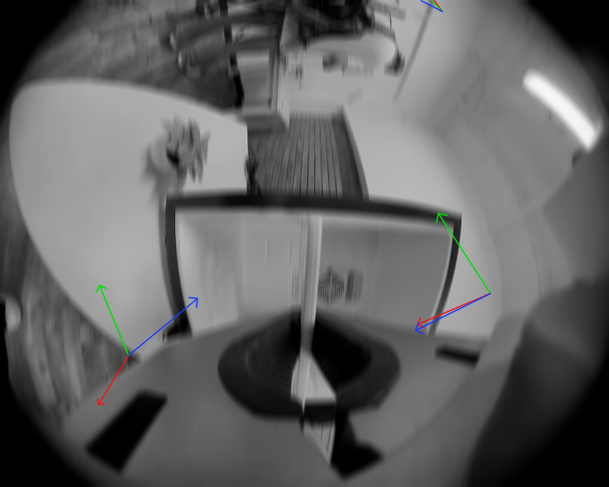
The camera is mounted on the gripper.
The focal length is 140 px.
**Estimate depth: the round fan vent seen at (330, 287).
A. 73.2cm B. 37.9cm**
B

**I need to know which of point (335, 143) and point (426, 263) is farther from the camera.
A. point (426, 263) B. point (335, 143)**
B

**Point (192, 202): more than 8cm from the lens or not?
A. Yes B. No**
A

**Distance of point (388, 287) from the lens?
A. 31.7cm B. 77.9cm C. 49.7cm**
A

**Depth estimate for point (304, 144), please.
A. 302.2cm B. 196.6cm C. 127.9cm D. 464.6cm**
C

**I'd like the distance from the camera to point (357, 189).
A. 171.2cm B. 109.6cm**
B

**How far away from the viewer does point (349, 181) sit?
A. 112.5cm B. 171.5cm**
A

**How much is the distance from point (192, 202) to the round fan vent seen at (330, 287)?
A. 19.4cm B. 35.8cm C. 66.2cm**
B

